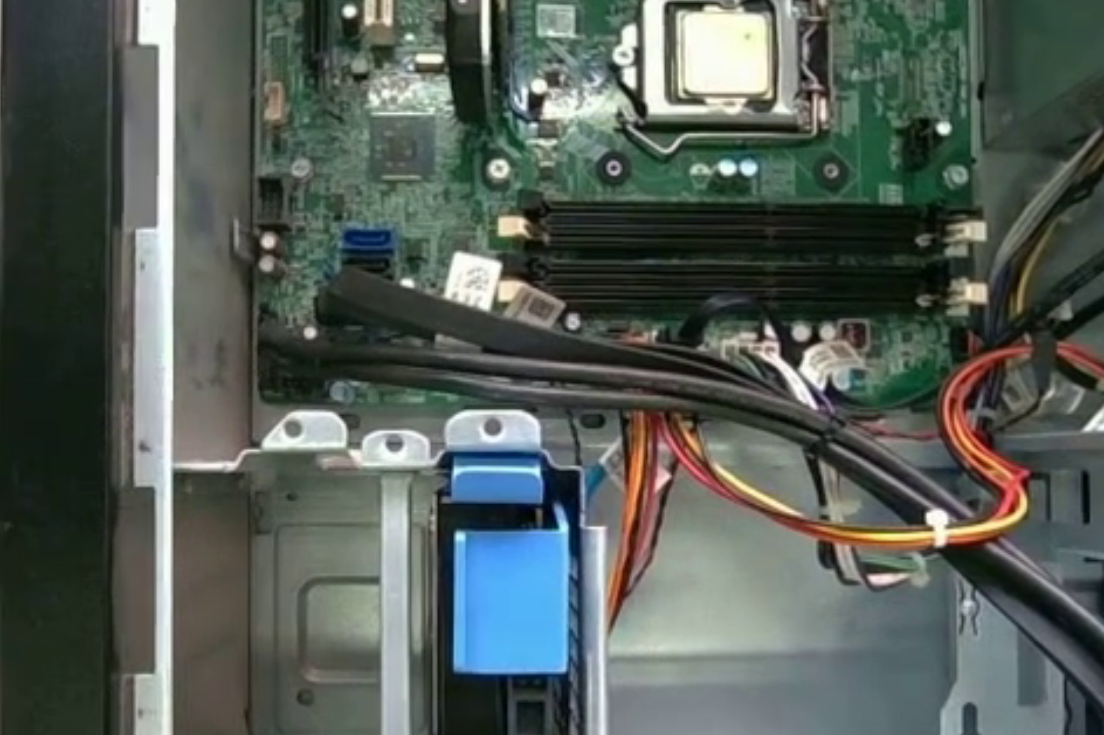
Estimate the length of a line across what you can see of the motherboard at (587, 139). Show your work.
Physical size ≈ 24.4 cm
Opposite edges: (258, 139), (971, 139)
Size in the image = 971 - 258 = 713 px
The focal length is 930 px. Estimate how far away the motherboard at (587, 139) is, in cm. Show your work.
Depth = focal length * physical size / size in the image = 930 * 24.4 / 713 = 31.8 cm
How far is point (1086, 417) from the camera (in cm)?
30.2
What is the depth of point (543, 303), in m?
0.253
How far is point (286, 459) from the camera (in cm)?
17.6
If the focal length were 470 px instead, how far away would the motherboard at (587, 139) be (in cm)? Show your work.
Depth = focal length * physical size / size in the image = 470 * 24.4 / 713 = 16.1 cm
